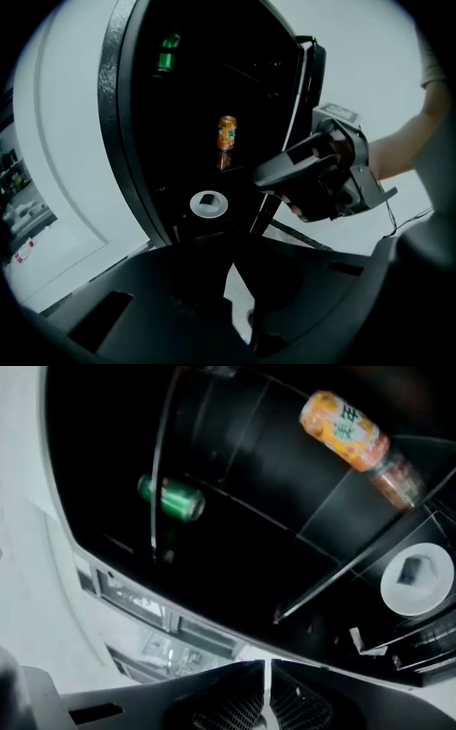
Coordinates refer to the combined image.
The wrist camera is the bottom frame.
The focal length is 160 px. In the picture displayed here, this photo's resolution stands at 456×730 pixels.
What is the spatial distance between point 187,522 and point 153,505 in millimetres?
132

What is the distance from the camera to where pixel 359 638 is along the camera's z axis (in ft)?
0.742

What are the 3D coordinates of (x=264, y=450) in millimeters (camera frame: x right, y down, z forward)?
(60, -185, 290)

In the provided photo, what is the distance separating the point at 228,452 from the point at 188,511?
145 millimetres

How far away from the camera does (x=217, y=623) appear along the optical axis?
213 millimetres

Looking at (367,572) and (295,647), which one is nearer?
(295,647)

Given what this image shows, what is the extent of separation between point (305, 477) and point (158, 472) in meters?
0.255

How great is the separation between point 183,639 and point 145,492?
1.427m

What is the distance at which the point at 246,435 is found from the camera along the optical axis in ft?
0.942

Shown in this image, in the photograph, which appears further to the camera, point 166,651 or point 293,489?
point 166,651

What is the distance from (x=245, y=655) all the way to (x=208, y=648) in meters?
0.420

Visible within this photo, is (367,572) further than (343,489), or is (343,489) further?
(367,572)

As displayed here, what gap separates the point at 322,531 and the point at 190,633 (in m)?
1.479

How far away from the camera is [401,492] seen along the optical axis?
0.143 m

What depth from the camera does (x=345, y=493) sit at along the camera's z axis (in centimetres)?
26.7

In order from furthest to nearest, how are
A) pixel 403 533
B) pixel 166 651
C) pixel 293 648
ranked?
pixel 166 651 → pixel 403 533 → pixel 293 648

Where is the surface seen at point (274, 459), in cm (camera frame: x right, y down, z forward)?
(8.0, -17.0, 29.4)

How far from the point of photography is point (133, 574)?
229 mm

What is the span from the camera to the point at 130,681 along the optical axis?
2529 mm

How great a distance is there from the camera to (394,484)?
145 mm

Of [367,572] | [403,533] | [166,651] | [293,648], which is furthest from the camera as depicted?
[166,651]

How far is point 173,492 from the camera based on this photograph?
0.281 metres

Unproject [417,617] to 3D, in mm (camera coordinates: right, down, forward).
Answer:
(507, 164, 226)
